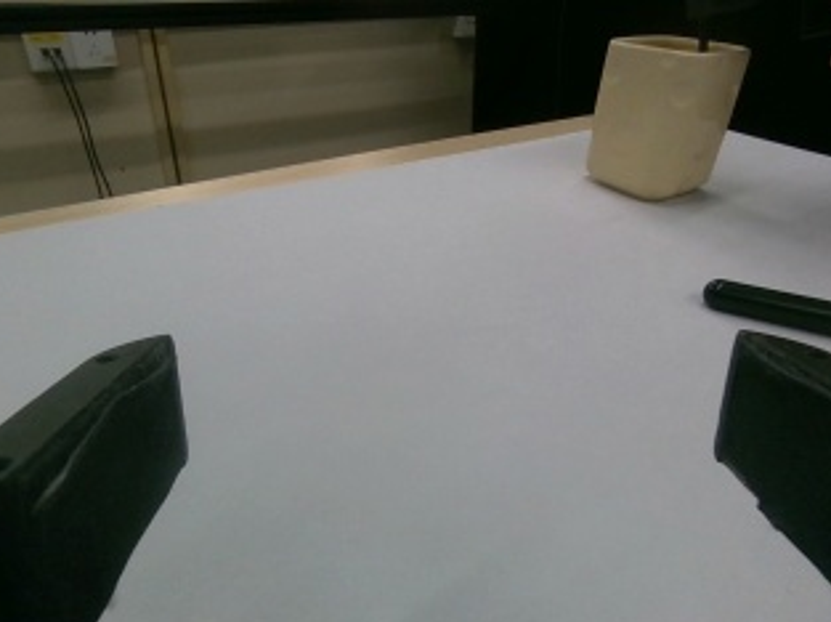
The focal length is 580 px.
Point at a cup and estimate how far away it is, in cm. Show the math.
Pixel: (667, 83)
Opposite edges: (599, 104), (727, 129)
Size in pixels = √((727 - 599)² + (129 - 104)²) = 130 px
Physical size ≈ 9.6 cm
Depth = focal length · physical size / size in pixels = 580 · 9.6 / 130 = 42.8 cm
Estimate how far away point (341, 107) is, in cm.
166.0
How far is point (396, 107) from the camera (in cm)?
176.2
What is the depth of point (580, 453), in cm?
22.6
